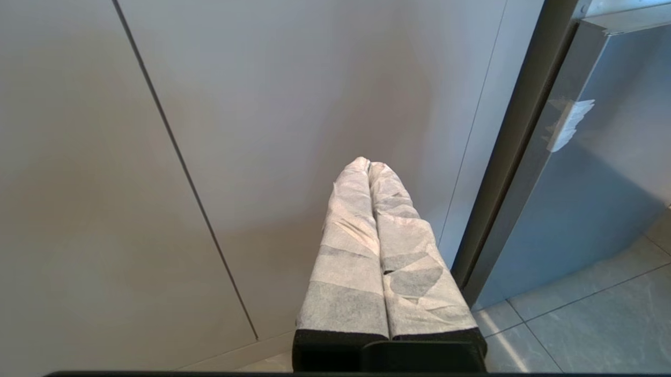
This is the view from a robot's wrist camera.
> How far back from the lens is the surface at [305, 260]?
68.2 cm.
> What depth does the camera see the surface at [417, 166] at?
61.7 cm.
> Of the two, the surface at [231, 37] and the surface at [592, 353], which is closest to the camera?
The surface at [231, 37].
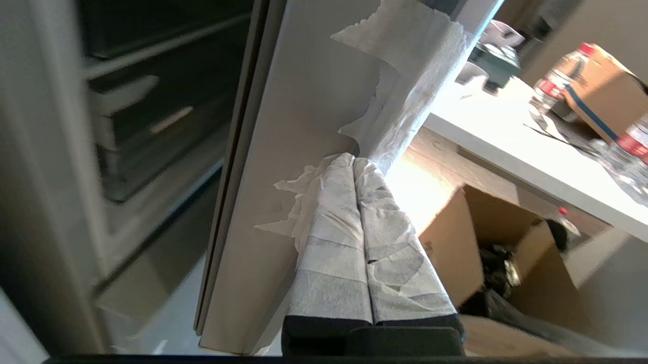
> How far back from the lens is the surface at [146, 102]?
34.1 cm.
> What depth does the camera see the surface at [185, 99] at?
40.7 cm.
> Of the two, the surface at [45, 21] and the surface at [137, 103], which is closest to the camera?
The surface at [45, 21].
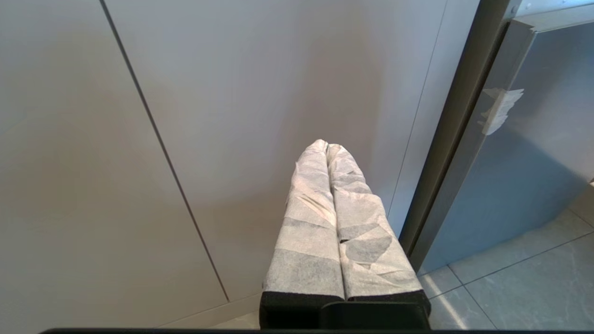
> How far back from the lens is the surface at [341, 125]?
55.2 cm.
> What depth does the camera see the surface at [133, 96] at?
38.6 cm.
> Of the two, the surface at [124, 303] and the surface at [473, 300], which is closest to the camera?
The surface at [124, 303].
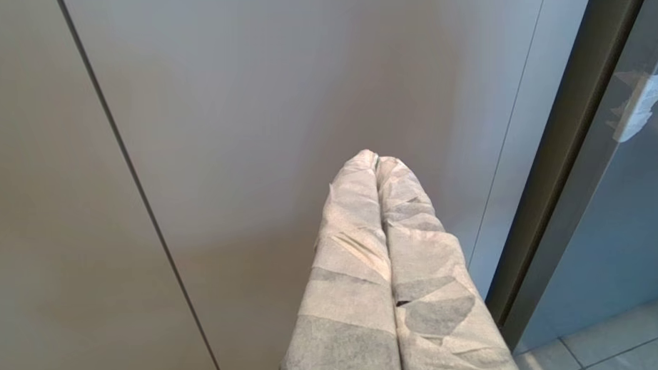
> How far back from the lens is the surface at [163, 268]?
56.2 cm.
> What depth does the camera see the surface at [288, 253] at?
62.6 cm.
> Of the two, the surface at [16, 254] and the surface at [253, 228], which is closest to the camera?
The surface at [16, 254].
